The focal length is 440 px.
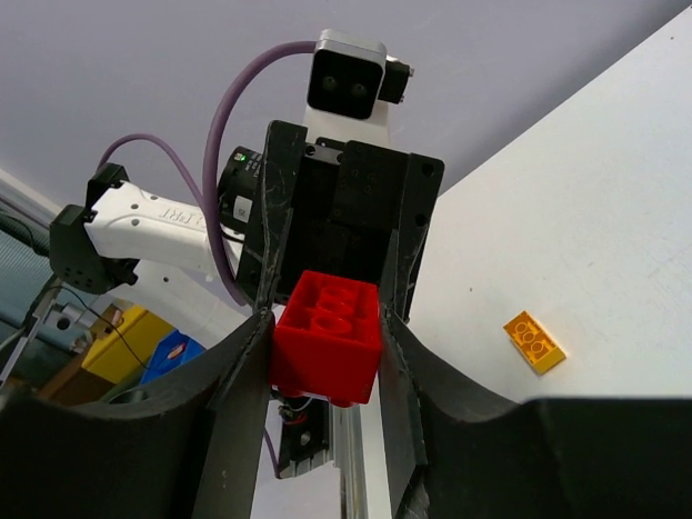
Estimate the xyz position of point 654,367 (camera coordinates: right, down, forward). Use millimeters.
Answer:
(269, 94, 373)

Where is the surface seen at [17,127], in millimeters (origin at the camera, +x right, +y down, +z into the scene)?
(-543, -218, 715)

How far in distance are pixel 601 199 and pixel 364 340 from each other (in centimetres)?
51.0

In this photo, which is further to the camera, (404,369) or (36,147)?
(36,147)

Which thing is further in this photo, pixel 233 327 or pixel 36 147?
pixel 36 147

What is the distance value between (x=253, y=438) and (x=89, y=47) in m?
0.755

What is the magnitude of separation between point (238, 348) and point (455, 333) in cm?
49.2

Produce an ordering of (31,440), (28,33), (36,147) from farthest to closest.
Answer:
1. (36,147)
2. (28,33)
3. (31,440)

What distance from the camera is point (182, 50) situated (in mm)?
670

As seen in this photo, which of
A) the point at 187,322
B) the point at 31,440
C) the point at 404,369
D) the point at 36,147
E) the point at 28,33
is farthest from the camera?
the point at 36,147

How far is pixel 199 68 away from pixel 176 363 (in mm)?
684

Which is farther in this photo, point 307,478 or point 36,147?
point 36,147

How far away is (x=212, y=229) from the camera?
282 mm

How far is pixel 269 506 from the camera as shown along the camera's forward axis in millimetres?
602

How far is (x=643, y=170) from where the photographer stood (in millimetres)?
509

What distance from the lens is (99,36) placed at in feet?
2.134

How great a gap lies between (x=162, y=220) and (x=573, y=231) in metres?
0.467

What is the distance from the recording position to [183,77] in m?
0.691

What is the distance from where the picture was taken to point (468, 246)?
649 mm

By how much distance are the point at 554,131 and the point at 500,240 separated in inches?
8.25

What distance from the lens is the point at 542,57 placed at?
70.0 cm

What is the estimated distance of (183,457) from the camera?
0.199ft

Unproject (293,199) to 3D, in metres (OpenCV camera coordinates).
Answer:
(-0.031, -0.036, 0.263)
